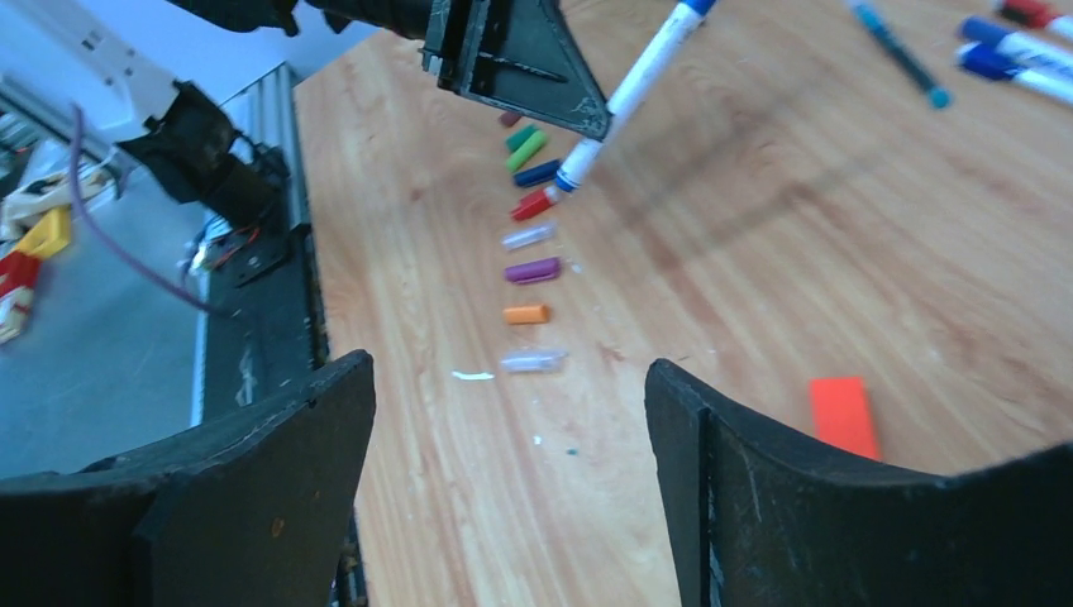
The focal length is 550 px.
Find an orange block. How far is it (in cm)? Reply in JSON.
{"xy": [839, 414], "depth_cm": 26.9}
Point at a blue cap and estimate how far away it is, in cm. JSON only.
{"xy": [981, 60], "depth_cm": 33.5}
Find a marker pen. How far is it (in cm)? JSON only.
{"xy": [653, 53], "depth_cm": 27.6}
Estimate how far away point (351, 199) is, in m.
0.550
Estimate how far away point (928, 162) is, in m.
0.328
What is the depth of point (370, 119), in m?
0.614
